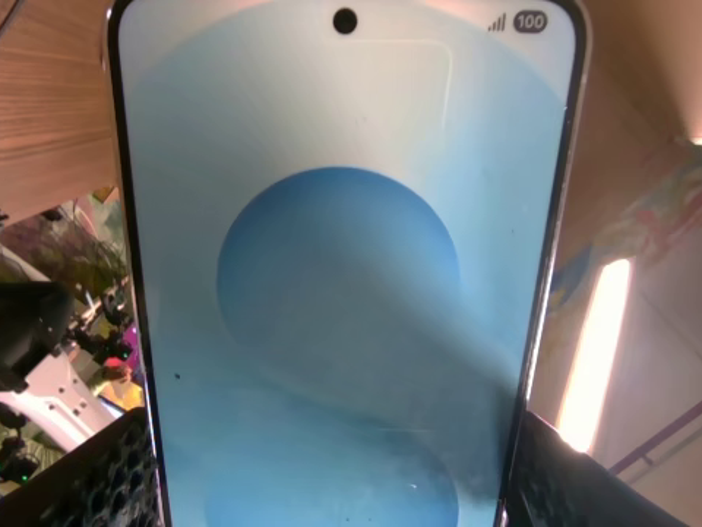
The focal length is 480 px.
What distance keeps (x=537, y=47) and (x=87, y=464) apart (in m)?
0.090

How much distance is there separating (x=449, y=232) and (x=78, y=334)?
2.439 meters

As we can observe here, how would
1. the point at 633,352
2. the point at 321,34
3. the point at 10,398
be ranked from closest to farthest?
the point at 321,34
the point at 10,398
the point at 633,352

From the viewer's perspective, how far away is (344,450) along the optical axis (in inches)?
3.64

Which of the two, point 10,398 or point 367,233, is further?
point 10,398

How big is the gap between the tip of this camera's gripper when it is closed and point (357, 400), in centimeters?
1.2

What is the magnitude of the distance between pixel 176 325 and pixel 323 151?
4.1 centimetres

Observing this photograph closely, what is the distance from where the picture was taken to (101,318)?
2.221m

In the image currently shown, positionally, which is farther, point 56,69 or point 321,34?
point 56,69

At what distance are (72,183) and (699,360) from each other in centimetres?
287.6

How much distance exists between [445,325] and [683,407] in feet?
9.689

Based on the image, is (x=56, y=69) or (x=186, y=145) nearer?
(x=186, y=145)

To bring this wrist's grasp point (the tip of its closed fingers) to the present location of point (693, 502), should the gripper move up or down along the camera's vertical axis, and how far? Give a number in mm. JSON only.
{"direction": "down", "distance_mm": 1150}

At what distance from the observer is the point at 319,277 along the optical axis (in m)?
0.082

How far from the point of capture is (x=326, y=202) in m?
0.078

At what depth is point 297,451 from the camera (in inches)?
3.64

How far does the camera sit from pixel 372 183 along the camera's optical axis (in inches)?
3.05

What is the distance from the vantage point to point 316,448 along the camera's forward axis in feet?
0.303

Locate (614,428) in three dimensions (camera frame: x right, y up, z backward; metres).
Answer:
(1.377, -0.860, -2.508)

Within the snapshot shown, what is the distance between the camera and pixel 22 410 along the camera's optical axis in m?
0.448

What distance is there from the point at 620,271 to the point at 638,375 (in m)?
0.589

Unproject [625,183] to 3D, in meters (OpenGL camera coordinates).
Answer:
(0.529, 0.154, -0.931)

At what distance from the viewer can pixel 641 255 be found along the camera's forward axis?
8.695ft

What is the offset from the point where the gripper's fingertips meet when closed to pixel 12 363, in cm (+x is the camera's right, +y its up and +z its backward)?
(-32.1, -6.2, -34.4)

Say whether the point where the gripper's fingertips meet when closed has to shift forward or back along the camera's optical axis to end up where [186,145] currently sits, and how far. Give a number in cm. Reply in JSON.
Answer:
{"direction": "back", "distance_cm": 2.0}

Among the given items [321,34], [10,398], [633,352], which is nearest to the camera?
[321,34]

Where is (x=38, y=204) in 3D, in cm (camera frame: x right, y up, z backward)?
(-45.5, 8.6, -66.8)
